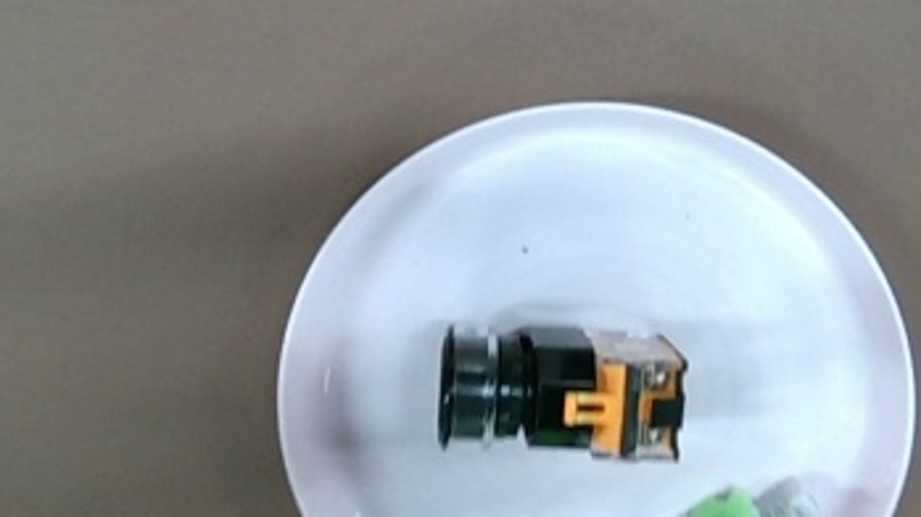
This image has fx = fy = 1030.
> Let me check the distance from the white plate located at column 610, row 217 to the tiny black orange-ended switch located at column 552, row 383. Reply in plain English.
distance from the white plate located at column 610, row 217 to the tiny black orange-ended switch located at column 552, row 383 is roughly 55 mm
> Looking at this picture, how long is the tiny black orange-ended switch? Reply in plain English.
From one end to the other, the tiny black orange-ended switch is roughly 65 mm.
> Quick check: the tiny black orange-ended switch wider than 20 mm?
yes
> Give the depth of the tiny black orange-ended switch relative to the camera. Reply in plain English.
The distance between the lens and the tiny black orange-ended switch is 273 mm.
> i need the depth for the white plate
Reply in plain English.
From the lens, the white plate is about 301 mm away.
